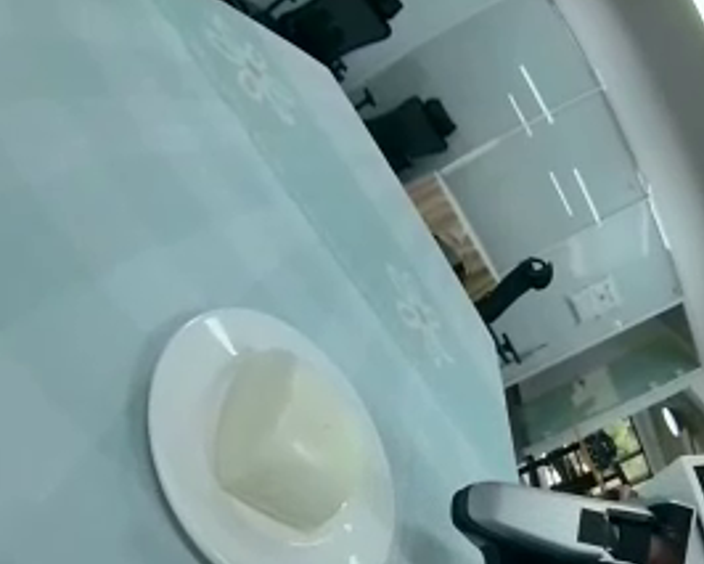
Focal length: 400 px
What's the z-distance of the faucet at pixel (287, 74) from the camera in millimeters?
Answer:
not found
Where in the image do you see a plate, and how far from the camera (in millimeters)?
Answer:
(205, 504), 137 mm
Tell me the distance from the viewpoint to the spot at (353, 70). [millimeters]
Answer:
3710
The spot at (620, 350) is how far from the spot at (292, 123) in millimeters?
Answer:
4915
